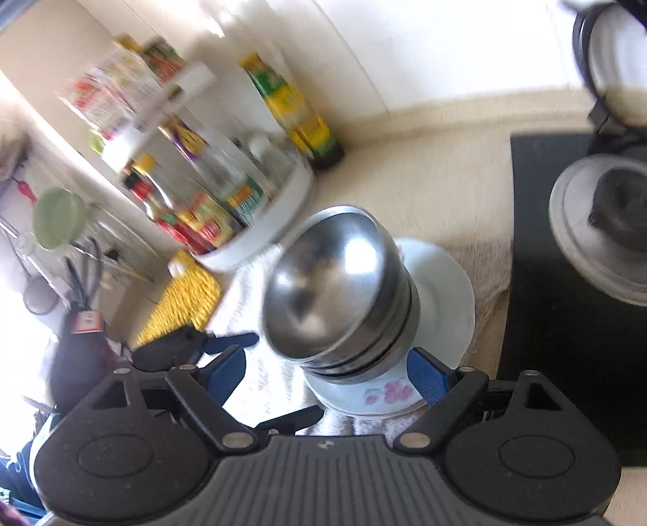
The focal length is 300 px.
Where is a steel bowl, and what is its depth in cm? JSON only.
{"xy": [335, 285], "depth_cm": 21.2}
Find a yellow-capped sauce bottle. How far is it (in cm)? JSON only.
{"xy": [293, 112], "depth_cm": 45.2}
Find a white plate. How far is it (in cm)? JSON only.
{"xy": [445, 329], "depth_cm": 22.1}
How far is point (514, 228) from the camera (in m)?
0.260
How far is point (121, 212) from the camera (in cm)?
57.7
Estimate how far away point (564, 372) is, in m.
0.168
